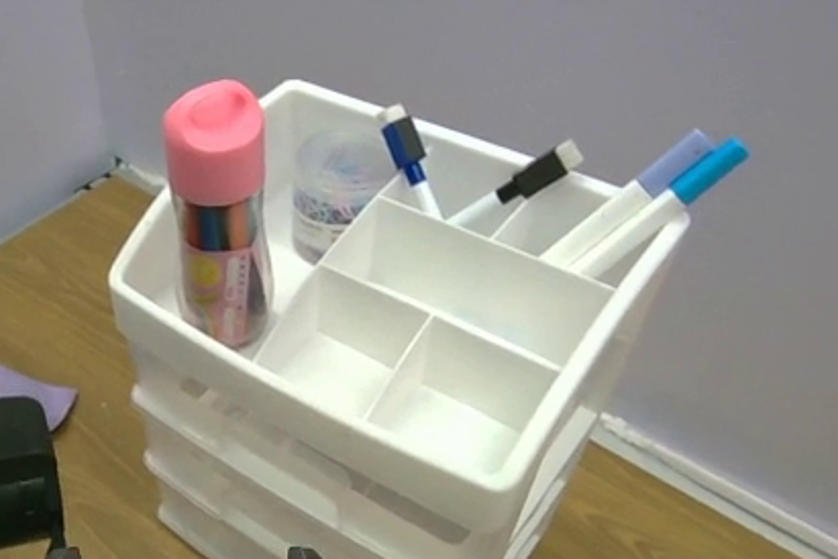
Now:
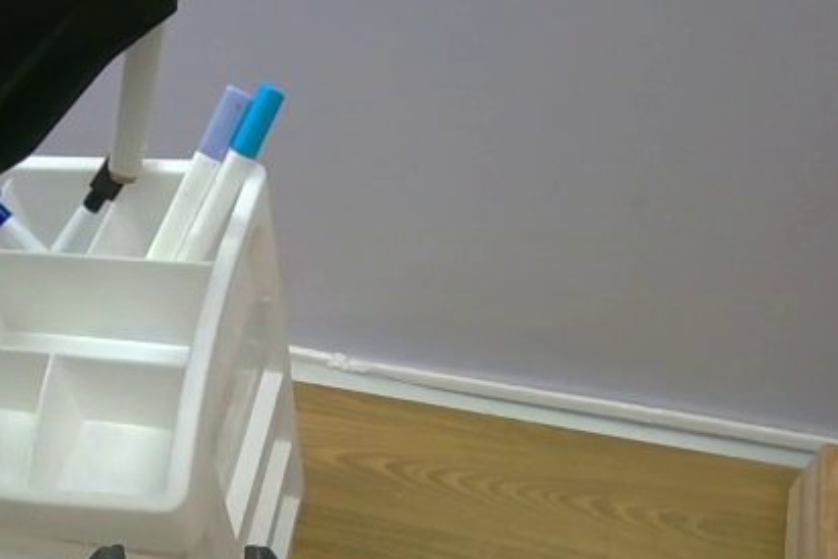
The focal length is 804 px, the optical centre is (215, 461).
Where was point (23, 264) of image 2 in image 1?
[420, 225]
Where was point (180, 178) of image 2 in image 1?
[603, 200]
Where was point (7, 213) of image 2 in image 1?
[422, 176]
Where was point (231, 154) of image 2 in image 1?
[668, 193]
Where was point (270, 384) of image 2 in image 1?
[581, 420]
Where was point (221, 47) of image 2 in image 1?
[659, 89]
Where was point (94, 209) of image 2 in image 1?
[504, 199]
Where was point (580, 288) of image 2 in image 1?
out of view
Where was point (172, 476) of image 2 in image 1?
[509, 461]
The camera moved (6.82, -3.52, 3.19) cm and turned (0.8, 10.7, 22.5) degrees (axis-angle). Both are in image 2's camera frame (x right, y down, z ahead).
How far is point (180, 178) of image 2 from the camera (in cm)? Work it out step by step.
Same point in image 1: (603, 200)
Lens distortion: small
With the camera's turn undone = (603, 200) rotated by (-0.8, -10.7, -22.5) degrees = (317, 134)
Parallax in x = 317 − 180 = 137 px
Pixels from centre = 317 − 215 = 102 px
Depth = (focal length × move right − pixels from centre × move ahead) / parallax = (804 × 6.82 − 102 × 3.19) / 137 = (5483.28 − 325.38) / 137 = 5157.9 / 137 = 37.6 cm
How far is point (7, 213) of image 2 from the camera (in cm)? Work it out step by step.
Same point in image 1: (422, 176)
Lens distortion: small
With the camera's turn undone = (422, 176) rotated by (-0.8, -10.7, -22.5) degrees = (152, 166)
Parallax in x = 152 − 7 = 145 px
Pixels from centre = 152 − 215 = -63 px
Depth = (focal length × move right − pixels from centre × move ahead) / parallax = (804 × 6.82 − (-63) × 3.19) / 145 = (5483.28 − (-200.97)) / 145 = 5684.25 / 145 = 39.2 cm
